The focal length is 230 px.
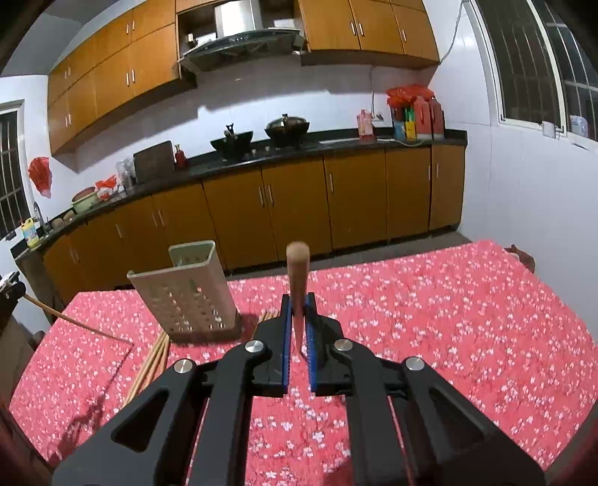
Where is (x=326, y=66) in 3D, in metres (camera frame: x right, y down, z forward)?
(0.226, -1.451, 1.488)

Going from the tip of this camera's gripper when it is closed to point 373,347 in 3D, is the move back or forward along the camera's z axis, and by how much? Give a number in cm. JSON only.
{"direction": "forward", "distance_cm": 14.8}

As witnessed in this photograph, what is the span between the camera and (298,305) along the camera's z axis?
0.10 m

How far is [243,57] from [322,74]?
25.63 inches

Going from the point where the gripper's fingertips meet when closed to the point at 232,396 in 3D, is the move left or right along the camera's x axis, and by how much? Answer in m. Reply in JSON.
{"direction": "left", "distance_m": 0.020}

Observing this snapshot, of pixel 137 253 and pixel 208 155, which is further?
pixel 208 155

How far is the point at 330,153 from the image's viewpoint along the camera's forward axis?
1.30m

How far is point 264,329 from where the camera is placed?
90mm

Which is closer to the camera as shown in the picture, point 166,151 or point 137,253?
point 137,253

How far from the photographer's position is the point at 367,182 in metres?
1.40

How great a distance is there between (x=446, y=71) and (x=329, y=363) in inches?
84.30

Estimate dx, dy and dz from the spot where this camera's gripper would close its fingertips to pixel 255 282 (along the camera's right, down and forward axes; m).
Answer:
(-0.086, 0.041, 0.317)

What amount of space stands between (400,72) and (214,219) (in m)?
2.02

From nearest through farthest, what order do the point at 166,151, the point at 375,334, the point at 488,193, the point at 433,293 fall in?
the point at 375,334
the point at 433,293
the point at 488,193
the point at 166,151

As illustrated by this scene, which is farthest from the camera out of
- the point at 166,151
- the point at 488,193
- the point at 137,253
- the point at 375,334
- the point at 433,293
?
the point at 166,151

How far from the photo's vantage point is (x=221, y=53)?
1119 millimetres

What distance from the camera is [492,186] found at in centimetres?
115.2

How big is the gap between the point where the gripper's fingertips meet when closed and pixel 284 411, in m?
0.17

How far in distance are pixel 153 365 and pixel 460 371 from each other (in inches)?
17.09

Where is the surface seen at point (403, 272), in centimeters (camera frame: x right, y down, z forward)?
(20.1, 5.7, 41.1)

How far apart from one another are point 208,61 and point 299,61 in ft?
2.40

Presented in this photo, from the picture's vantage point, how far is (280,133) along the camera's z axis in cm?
141.8

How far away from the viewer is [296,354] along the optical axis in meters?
0.29

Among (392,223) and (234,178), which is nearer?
(234,178)

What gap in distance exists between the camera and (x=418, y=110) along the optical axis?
4.535 ft

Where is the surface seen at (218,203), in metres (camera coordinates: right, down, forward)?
(-0.494, -0.243, 1.357)

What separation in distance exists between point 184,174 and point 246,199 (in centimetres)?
50.1
